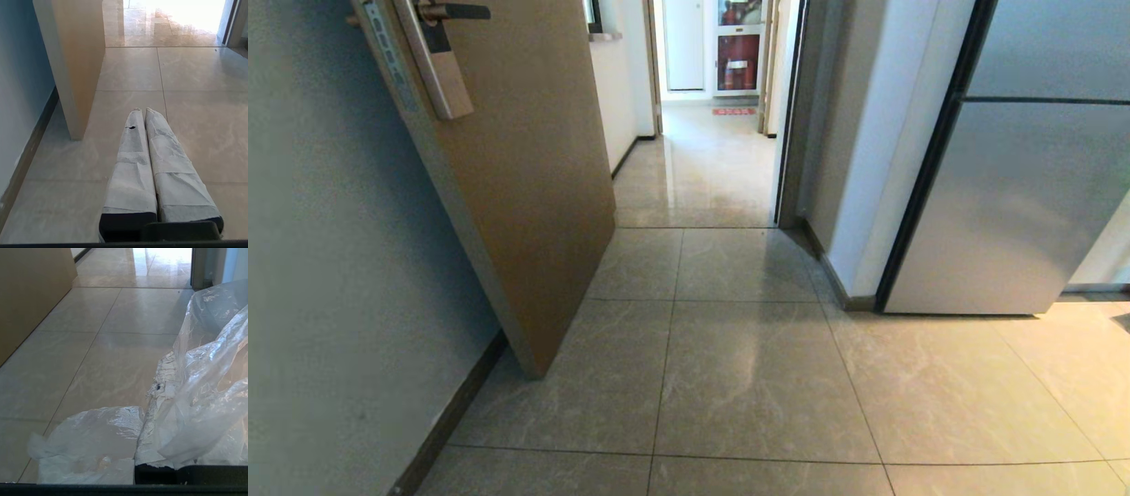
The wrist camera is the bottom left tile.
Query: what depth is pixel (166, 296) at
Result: 1590 mm or so.
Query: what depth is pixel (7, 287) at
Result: 1242 mm or so.
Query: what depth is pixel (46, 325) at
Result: 1481 mm or so.
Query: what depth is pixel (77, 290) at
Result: 1827 mm or so.
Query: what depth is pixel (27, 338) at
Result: 1397 mm or so.
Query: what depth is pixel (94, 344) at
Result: 1268 mm or so.
